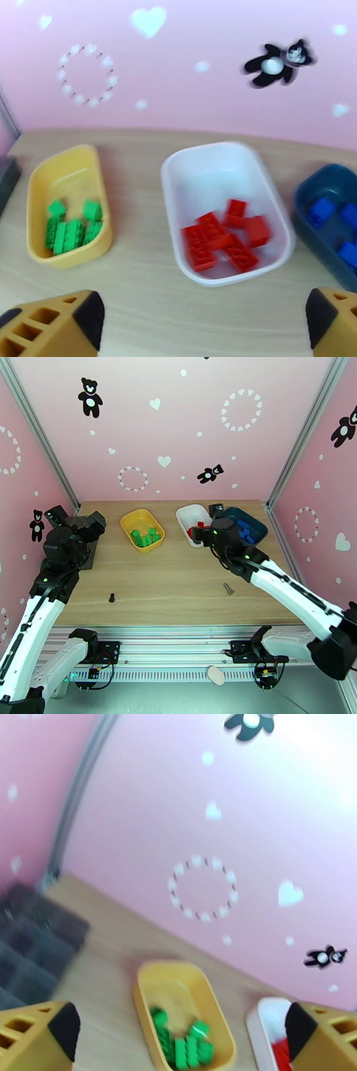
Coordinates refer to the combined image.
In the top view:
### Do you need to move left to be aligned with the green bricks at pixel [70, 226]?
Yep

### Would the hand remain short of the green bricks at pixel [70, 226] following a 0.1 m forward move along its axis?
Yep

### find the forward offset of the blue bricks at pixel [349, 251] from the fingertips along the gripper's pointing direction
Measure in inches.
7.5 in.

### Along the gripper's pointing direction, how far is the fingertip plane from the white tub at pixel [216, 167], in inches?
Close to 15.1 in.

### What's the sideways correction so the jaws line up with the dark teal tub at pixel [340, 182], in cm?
That's 26.9 cm to the right.

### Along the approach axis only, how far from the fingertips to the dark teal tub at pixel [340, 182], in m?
Roughly 0.321 m ahead of the tips.

